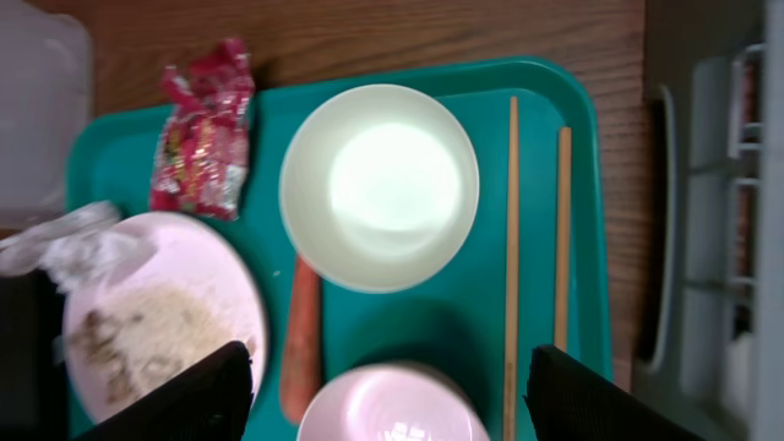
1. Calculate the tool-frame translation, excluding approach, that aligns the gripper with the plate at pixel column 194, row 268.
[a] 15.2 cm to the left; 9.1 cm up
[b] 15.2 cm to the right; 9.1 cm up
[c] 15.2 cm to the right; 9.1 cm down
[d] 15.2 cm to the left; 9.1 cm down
d
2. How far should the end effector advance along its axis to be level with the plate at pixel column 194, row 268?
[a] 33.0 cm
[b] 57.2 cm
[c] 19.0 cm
c
